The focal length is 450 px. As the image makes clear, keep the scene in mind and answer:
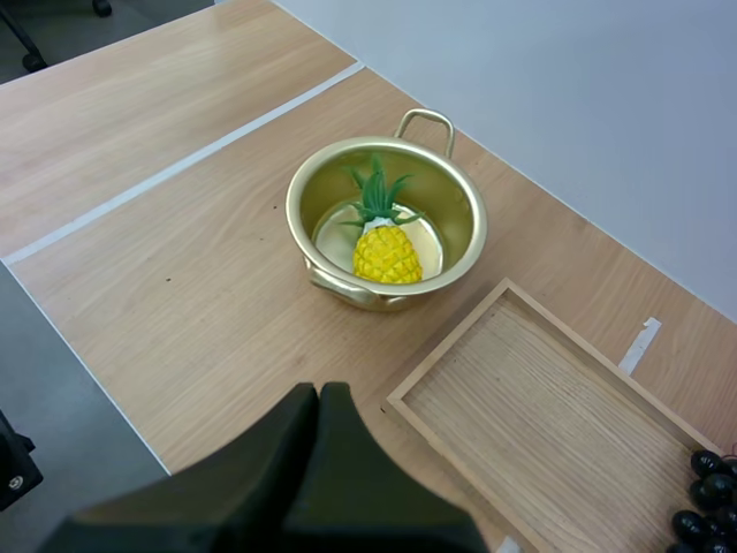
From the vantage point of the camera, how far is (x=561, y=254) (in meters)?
0.45

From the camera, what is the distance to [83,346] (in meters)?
0.35

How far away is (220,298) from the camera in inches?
15.17

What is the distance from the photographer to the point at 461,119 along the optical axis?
521 millimetres

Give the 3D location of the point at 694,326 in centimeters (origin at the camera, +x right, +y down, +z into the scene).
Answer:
(31.0, 4.5, 42.6)

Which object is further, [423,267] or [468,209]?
[423,267]

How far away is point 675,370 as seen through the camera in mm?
400

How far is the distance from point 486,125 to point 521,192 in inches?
3.39

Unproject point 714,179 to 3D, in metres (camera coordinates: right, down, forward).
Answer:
(0.287, -0.084, 0.371)

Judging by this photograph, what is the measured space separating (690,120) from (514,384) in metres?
0.26

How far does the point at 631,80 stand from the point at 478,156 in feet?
0.57

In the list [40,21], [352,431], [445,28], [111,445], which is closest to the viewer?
[352,431]

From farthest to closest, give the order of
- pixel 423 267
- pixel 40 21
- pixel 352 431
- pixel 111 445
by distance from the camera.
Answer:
pixel 40 21 → pixel 111 445 → pixel 423 267 → pixel 352 431

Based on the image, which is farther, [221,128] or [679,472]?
[221,128]

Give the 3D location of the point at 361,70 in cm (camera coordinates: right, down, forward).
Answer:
(-1.4, -26.7, 56.9)

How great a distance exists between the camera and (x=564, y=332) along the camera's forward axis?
1.248 feet

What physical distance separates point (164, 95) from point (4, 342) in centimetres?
91.5

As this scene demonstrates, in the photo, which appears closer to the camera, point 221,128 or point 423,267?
point 423,267

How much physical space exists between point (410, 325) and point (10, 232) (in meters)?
0.36

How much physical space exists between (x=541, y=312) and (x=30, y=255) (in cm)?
44.7

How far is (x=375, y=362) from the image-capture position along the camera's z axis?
0.37 m

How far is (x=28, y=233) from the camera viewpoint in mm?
397

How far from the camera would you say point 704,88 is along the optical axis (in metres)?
0.34
